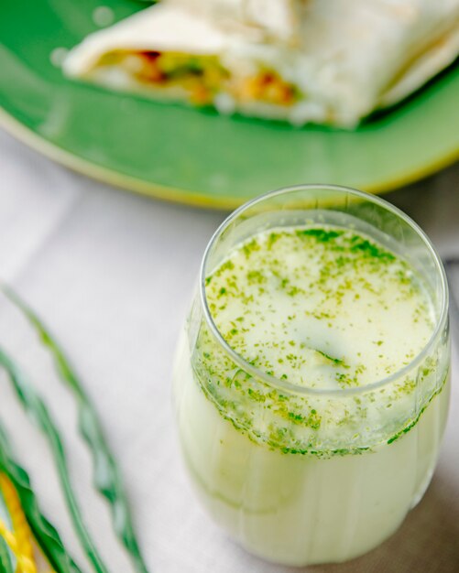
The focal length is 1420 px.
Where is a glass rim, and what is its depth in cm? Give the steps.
Position in the image: (323, 390)
Edges: (199, 286), (446, 306)
Size in the image = sqrt((446 - 199)^2 + (306 - 286)^2) = 248 px
Real size ≈ 6.5 cm
Distance = focal length * real size / size in the image = 1420 * 6.5 / 248 = 37.2 cm
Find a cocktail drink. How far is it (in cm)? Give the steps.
Position in the image: (314, 372)
Edges: (298, 562), (331, 189)
Size in the image = sqrt((331 - 298)^2 + (562 - 189)^2) = 374 px
Real size ≈ 10.5 cm
Distance = focal length * real size / size in the image = 1420 * 10.5 / 374 = 39.9 cm
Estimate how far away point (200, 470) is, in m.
0.411
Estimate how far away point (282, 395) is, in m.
0.369
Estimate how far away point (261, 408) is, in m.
0.376
